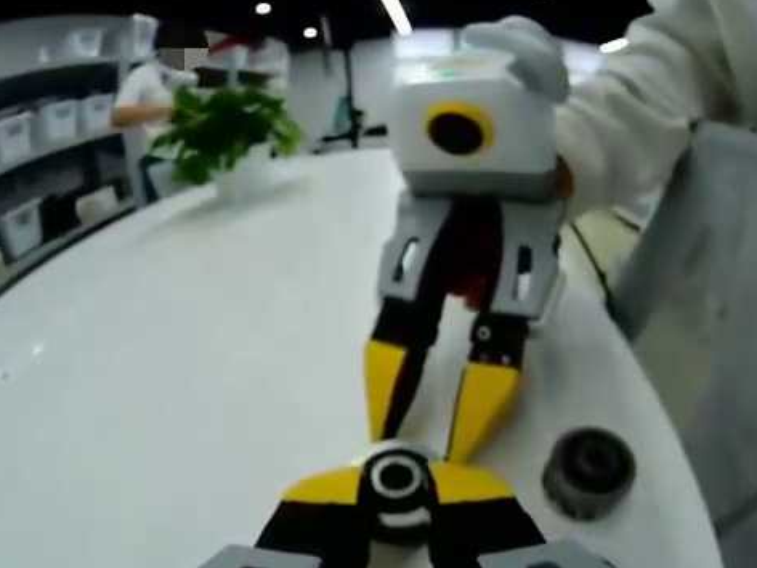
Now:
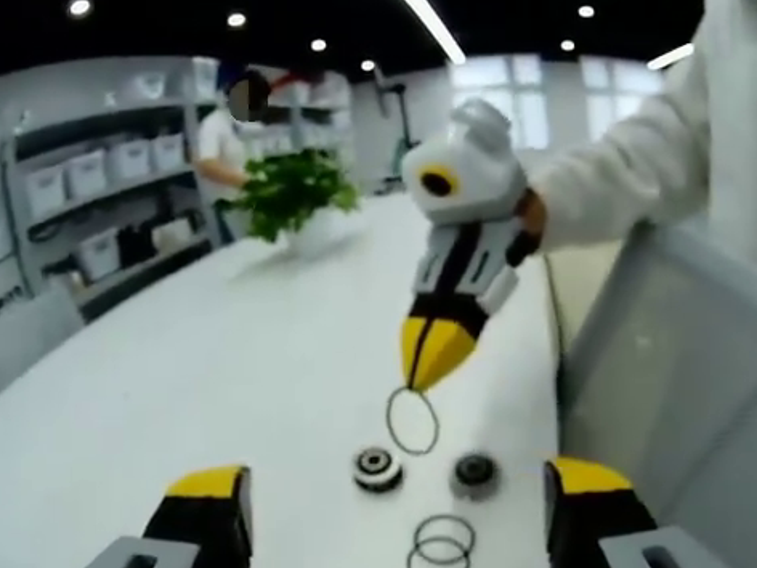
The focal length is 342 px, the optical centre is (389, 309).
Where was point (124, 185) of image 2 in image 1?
[49, 148]
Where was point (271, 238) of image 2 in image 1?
[200, 182]
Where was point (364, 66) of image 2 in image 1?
[307, 33]
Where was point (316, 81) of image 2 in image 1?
[256, 46]
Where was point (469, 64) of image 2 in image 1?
[414, 36]
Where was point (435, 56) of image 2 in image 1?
[382, 26]
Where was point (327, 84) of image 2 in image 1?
[267, 50]
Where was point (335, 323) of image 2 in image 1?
[280, 260]
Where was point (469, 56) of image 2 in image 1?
[415, 28]
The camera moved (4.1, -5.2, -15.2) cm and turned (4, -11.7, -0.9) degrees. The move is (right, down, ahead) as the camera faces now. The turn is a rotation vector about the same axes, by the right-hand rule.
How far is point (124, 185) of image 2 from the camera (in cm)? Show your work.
Match in image 1: (49, 148)
Lens distortion: too large to triangulate
Estimated depth ≈ 153.6 cm
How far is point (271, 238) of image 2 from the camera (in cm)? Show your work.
Match in image 1: (200, 182)
Lens distortion: too large to triangulate
Estimated depth ≈ 88.9 cm
